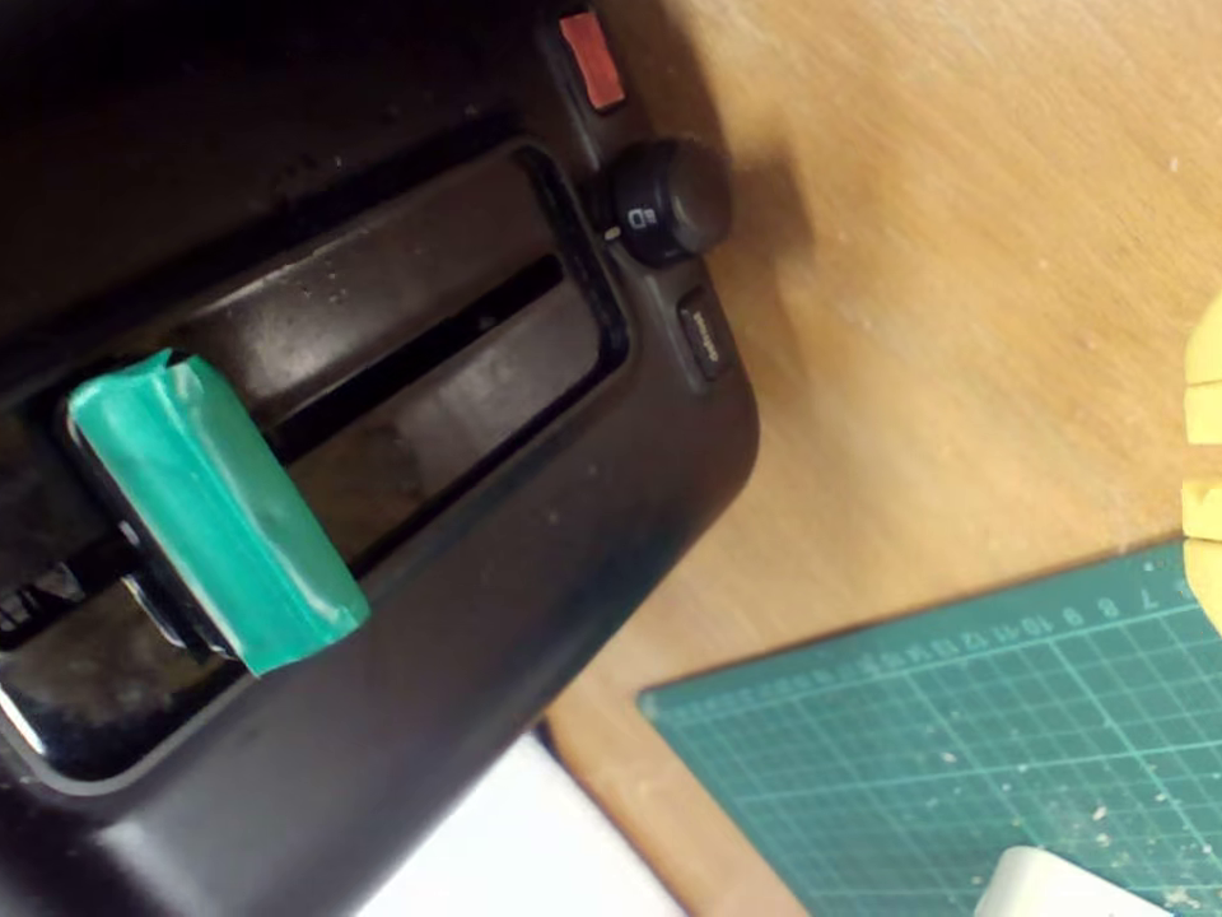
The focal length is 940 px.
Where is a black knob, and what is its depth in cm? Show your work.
Pixel: (667, 201)
Edges: (648, 140), (688, 259)
Size in the image = √((688 - 648)² + (259 - 140)²) = 126 px
Actual size ≈ 3.6 cm
Distance = focal length × actual size / size in the image = 940 × 3.6 / 126 = 26.9 cm
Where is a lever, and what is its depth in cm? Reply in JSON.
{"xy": [217, 508], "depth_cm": 16.6}
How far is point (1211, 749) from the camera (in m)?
0.348
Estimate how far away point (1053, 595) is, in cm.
35.2
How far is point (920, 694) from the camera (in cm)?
42.1
